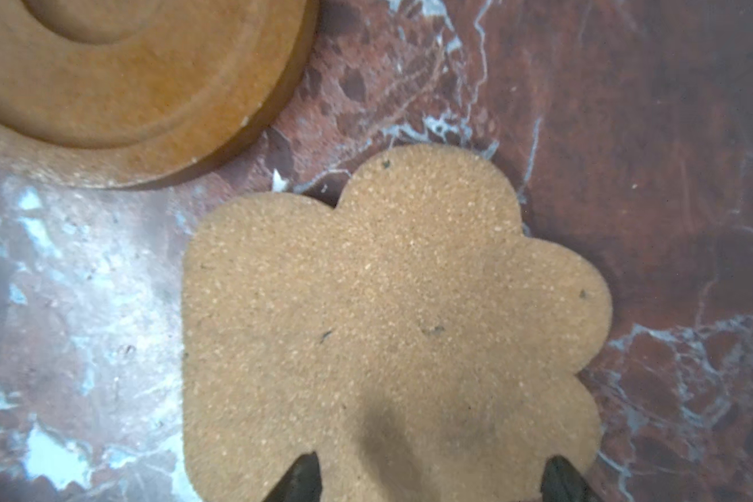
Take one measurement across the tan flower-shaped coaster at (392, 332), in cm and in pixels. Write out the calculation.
True span ≈ 11.4 cm
Edge pixels: (185, 359), (589, 359)
Span in the image = 589 − 185 = 404 px
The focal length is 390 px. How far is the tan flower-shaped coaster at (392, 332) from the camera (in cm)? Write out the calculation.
Depth = focal length × true span / span in the image = 390 × 11.4 / 404 = 11.0 cm
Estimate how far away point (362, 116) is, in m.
0.11
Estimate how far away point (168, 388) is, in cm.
11.5
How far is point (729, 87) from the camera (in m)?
0.12
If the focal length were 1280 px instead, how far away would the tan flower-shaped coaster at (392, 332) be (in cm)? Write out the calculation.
Depth = focal length × true span / span in the image = 1280 × 11.4 / 404 = 36.1 cm
